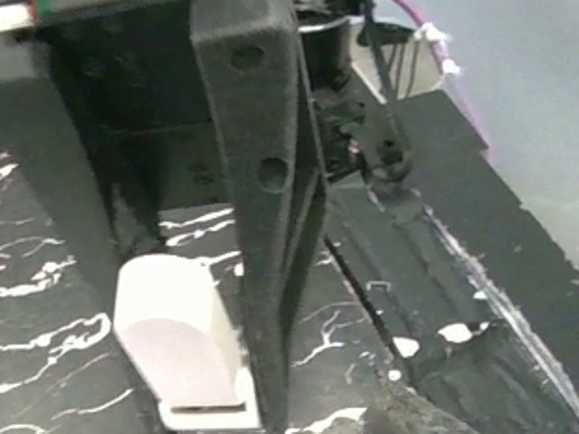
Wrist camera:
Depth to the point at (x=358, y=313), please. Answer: 0.462 m
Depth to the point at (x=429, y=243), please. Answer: 0.497 m
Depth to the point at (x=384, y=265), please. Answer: 0.487 m
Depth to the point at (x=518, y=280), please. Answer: 0.477 m
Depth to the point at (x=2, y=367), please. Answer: 0.432 m
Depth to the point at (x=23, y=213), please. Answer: 0.508 m
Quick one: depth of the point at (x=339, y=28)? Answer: 0.538 m
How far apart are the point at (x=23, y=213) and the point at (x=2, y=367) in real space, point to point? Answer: 0.116 m
